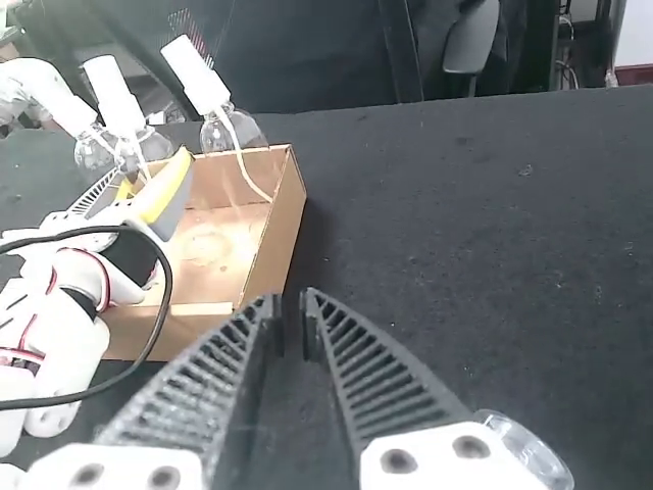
sensor-to-spot at (633, 228) distance: 28 centimeters
sensor-to-spot at (615, 267) distance: 26 centimeters
the spot at (607, 200)-the spot at (382, 76) closer to camera: the spot at (607, 200)
depth to the spot at (514, 117): 38 centimeters
the spot at (172, 268) vs the spot at (370, 69) closest: the spot at (172, 268)
